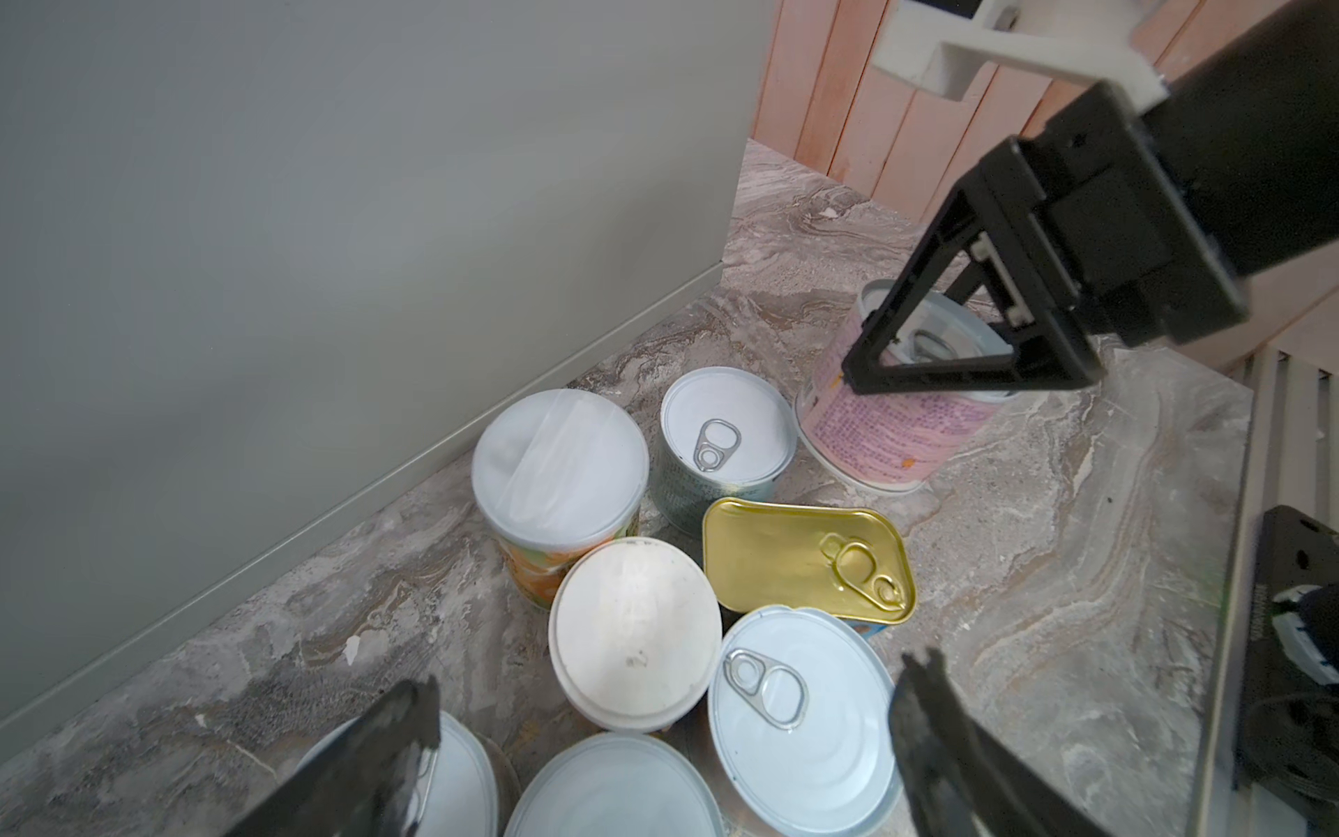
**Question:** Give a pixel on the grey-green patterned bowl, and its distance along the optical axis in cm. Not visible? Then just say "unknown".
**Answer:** unknown

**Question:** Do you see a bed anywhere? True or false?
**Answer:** False

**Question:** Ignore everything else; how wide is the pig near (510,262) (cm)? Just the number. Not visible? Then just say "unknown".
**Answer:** unknown

**Question:** Find a pale blue-lidded can. Give the pixel, then the depth in cm. Not visible? Then just say "unknown".
**Answer:** (797,710), 17.9cm

**Question:** In this image, is the tall white-lidded orange can near (558,464) narrower than 4.6cm? True or false? Not visible? Then just say "unknown".
**Answer:** False

**Question:** I'd like the distance from the camera to the flat gold tin near (790,558). (Unit: cm) Just the number. Not visible? Then just say "unknown".
**Answer:** 22.8

